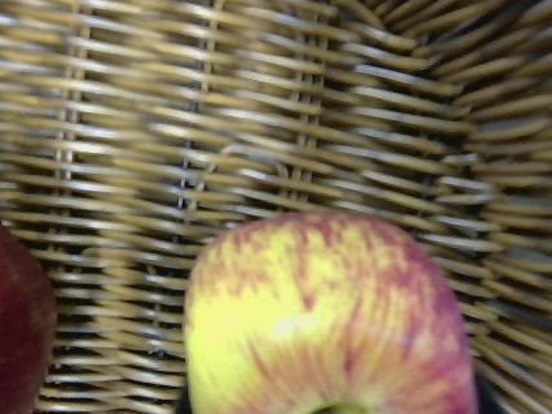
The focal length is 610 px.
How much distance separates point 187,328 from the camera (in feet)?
0.416

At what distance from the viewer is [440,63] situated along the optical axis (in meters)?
0.173

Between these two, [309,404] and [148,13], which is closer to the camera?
[309,404]

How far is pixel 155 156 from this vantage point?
0.588ft

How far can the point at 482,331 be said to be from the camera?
0.190 metres

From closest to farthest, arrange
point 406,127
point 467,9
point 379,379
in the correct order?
1. point 379,379
2. point 467,9
3. point 406,127

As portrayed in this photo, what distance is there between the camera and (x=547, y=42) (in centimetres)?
14.9

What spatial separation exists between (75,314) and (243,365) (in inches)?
3.77

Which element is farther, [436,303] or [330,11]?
[330,11]

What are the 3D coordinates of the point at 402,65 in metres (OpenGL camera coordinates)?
(0.036, 0.040, -0.175)

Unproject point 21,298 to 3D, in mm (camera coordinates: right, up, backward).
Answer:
(-66, -24, -160)

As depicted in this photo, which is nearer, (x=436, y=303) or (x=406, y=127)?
(x=436, y=303)

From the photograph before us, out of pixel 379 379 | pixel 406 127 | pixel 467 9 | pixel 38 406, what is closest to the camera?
pixel 379 379

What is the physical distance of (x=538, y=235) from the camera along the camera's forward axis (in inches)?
6.85

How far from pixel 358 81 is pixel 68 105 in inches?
3.28

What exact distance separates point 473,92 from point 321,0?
50 mm

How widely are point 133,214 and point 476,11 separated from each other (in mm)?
112

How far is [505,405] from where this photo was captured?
0.184 meters

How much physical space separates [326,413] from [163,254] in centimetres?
8.2

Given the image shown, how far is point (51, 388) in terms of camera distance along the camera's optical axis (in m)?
0.198

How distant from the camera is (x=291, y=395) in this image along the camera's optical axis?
0.115 meters

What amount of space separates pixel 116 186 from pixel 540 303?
0.427ft

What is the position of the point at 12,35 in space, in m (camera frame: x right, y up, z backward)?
(-0.073, 0.048, -0.170)
